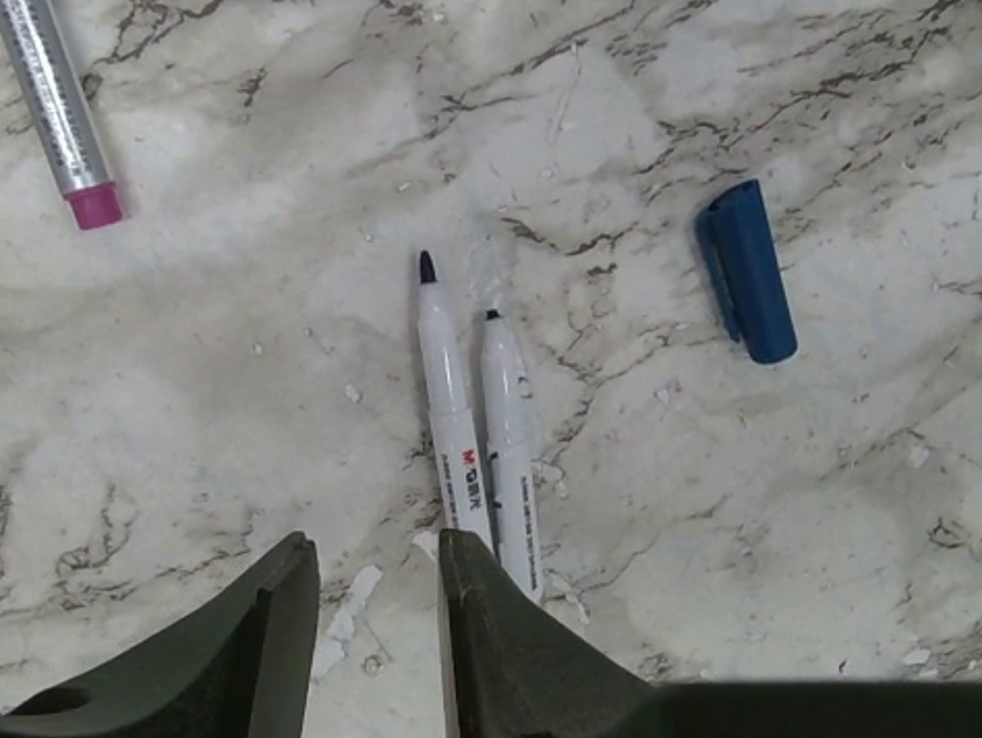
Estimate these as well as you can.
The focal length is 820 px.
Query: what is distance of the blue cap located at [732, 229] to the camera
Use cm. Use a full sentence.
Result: The distance from the camera to the blue cap located at [732, 229] is 17.7 cm.
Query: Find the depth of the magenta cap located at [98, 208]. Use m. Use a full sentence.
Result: In this image, the depth of the magenta cap located at [98, 208] is roughly 0.158 m.
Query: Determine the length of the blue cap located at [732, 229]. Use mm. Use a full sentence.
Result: From one end to the other, the blue cap located at [732, 229] is roughly 41 mm.
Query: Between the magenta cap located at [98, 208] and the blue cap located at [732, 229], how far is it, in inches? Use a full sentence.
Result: The blue cap located at [732, 229] and the magenta cap located at [98, 208] are 5.2 in apart.
